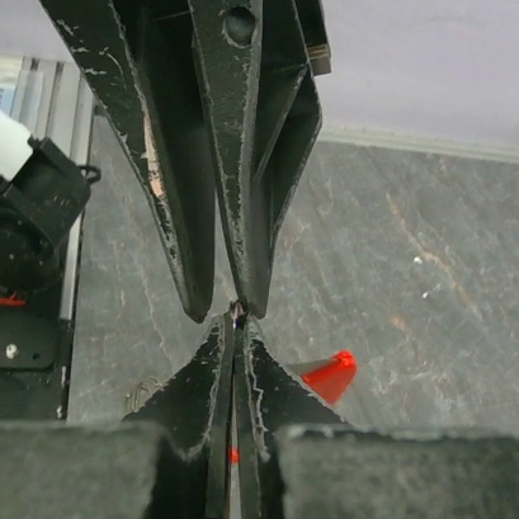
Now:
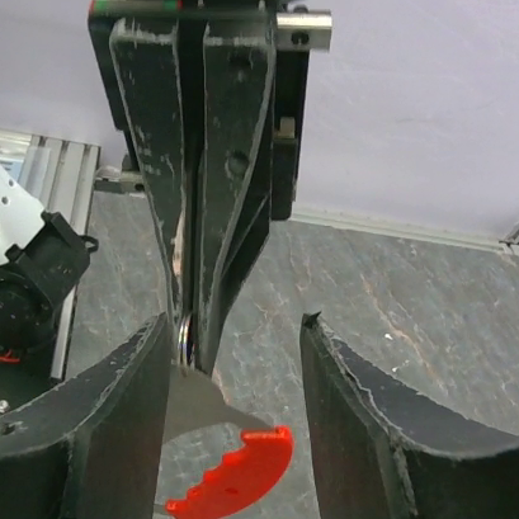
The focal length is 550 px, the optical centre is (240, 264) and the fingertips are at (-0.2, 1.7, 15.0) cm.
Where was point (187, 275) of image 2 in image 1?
[173, 196]
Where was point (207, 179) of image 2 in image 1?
[203, 55]
